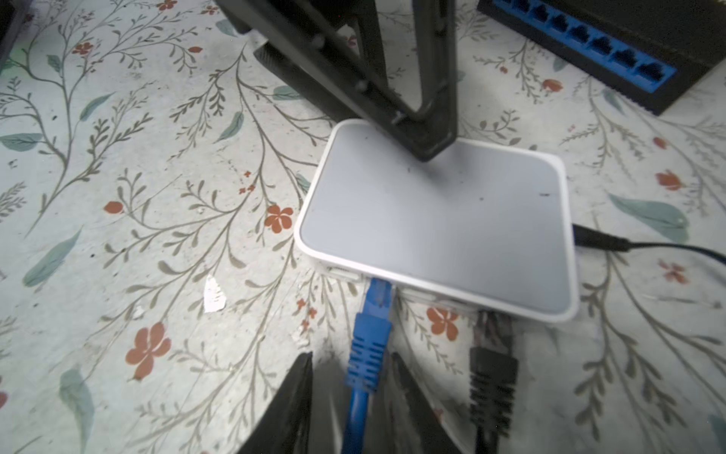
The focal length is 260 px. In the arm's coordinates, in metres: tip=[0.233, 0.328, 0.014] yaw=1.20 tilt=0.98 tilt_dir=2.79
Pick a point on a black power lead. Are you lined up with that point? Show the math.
Black power lead: pixel (596, 241)
Going straight down, the gripper lands at: (347, 366)
Offset right in the picture: about 0.108 m
Offset up in the picture: about 0.044 m
Picture right, in the arm's axes = (cos(yaw), sin(yaw)) = (cos(1.20), sin(1.20)) = (0.362, 0.932)
Picture up, in the arm's axes = (-sin(yaw), cos(yaw)) = (-0.932, 0.362)
Move = offset right * picture right + offset up * picture up = 0.108 * (0.362, 0.932) + 0.044 * (-0.932, 0.362) = (-0.002, 0.117) m
Target = tip + move = (0.233, 0.328) + (-0.002, 0.117) = (0.231, 0.445) m
Distance to move = sqrt((-0.002)^2 + 0.117^2) = 0.117 m
Lined up (within 0.02 m)? 0.117 >= 0.02, so no
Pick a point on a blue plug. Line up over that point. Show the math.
Blue plug: pixel (371, 326)
Going straight down, the gripper lands at: (347, 366)
Offset right in the picture: about 0.009 m
Offset up in the picture: about 0.011 m
Picture right, in the arm's axes = (cos(yaw), sin(yaw)) = (cos(1.20), sin(1.20)) = (0.362, 0.932)
Picture up, in the arm's axes = (-sin(yaw), cos(yaw)) = (-0.932, 0.362)
Move = offset right * picture right + offset up * picture up = 0.009 * (0.362, 0.932) + 0.011 * (-0.932, 0.362) = (-0.007, 0.012) m
Target = tip + move = (0.233, 0.328) + (-0.007, 0.012) = (0.226, 0.340) m
Distance to move = sqrt((-0.007)^2 + 0.012^2) = 0.014 m
Lined up to begin with (within 0.02 m)? 0.014 < 0.02, so yes
